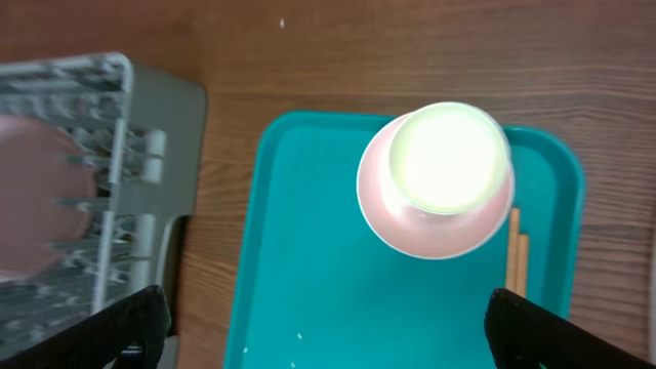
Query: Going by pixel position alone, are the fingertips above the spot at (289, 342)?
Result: Yes
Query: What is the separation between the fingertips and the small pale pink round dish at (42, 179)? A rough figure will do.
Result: About 42 centimeters
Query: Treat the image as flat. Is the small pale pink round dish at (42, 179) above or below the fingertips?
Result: Above
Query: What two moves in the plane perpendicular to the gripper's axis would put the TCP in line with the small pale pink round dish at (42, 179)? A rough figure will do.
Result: Left by 32 centimeters, down by 8 centimeters
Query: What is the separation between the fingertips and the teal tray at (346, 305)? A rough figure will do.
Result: About 26 centimeters
